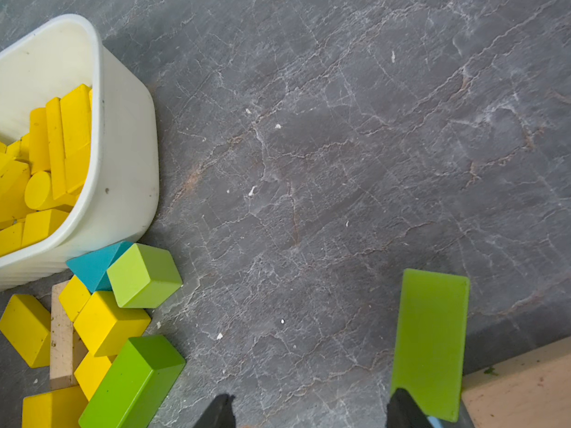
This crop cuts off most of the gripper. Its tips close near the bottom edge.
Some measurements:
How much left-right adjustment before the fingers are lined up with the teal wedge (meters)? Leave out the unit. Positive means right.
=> -0.153
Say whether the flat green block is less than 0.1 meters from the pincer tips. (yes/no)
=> yes
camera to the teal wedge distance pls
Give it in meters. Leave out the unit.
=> 0.221
